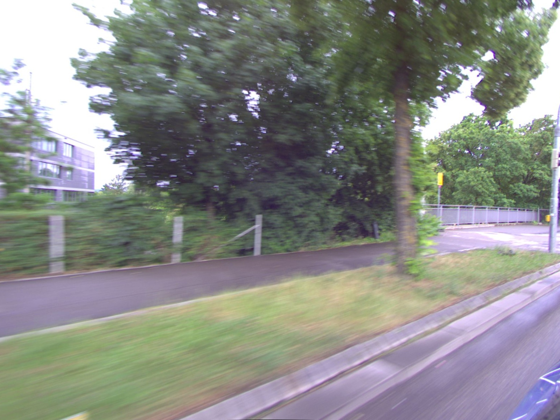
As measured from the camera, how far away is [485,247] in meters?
11.7

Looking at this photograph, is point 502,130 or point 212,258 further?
point 502,130

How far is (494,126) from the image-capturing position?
37402 mm

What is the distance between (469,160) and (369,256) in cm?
3035

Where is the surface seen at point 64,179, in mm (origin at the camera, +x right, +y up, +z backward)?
(-34131, 4670, -54139)

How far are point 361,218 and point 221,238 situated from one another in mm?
6711

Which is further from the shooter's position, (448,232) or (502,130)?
(502,130)

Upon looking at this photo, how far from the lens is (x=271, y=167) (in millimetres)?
10611

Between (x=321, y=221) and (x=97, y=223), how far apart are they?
6.67m

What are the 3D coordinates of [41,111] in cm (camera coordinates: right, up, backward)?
(-815, 322, -1163)

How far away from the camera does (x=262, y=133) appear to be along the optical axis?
9.80 metres

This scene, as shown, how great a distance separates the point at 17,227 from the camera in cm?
642

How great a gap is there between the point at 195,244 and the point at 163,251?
0.81 m

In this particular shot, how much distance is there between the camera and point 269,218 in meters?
10.6

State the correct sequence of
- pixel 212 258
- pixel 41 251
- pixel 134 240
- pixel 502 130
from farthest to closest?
pixel 502 130
pixel 212 258
pixel 134 240
pixel 41 251

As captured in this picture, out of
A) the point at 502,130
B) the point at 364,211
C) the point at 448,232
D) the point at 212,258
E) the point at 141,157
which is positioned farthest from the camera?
the point at 502,130

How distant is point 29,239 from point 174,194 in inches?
173

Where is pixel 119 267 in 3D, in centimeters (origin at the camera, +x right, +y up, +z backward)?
(-342, -118, -734)

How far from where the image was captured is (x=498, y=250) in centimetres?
1072

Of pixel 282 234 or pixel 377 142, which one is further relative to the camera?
pixel 377 142

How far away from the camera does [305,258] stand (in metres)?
8.67

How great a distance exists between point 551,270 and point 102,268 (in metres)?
9.83

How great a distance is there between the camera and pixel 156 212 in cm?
900
